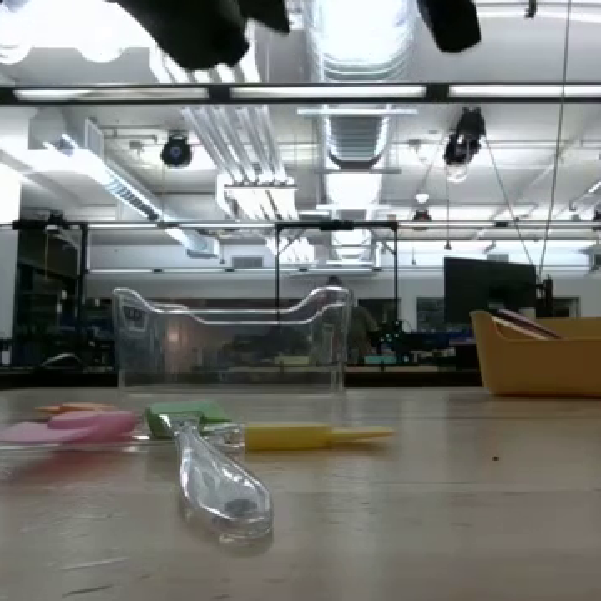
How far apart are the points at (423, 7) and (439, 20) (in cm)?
2.4
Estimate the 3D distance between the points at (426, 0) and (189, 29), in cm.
16.4
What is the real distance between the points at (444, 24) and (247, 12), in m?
0.13
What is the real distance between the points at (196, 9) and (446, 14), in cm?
15.7
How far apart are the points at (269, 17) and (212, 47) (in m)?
0.04
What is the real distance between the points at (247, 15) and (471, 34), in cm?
14.6
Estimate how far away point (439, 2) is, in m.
0.35
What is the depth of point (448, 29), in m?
0.35
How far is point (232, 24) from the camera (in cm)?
31.3
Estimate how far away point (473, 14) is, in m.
0.34
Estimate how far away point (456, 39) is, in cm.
35.5
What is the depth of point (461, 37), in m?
0.35
